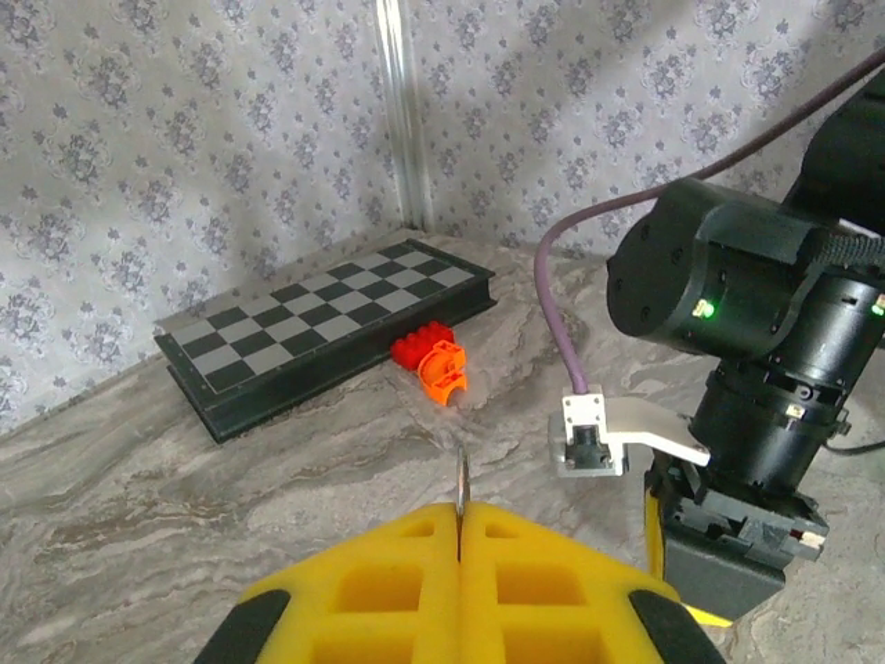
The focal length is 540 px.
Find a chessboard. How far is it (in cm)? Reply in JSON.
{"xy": [253, 360], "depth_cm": 54.2}
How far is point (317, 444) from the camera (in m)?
0.488
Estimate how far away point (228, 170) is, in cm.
69.9
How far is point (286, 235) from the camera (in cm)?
79.3
